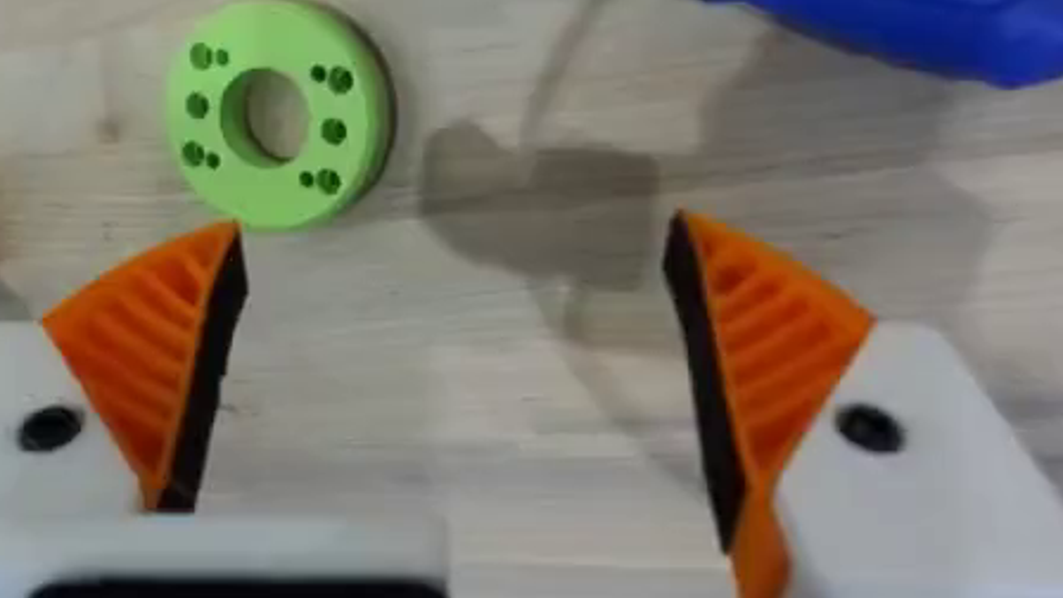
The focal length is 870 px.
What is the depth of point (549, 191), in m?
0.322
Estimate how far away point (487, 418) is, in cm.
34.5
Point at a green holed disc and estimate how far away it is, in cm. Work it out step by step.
Location: (283, 36)
Edges: (279, 1), (279, 228)
Apparent size = 228 − 1 = 227 px
Physical size ≈ 8.6 cm
Distance = focal length × physical size ÷ apparent size = 870 × 8.6 ÷ 227 = 33.0 cm
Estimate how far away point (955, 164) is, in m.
0.282
